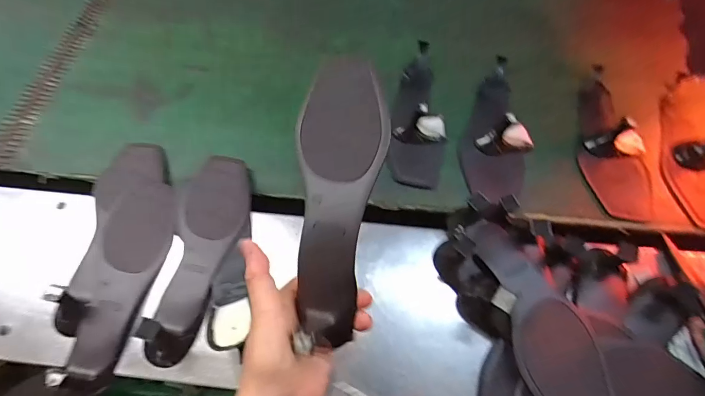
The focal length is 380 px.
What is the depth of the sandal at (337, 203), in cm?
30.8
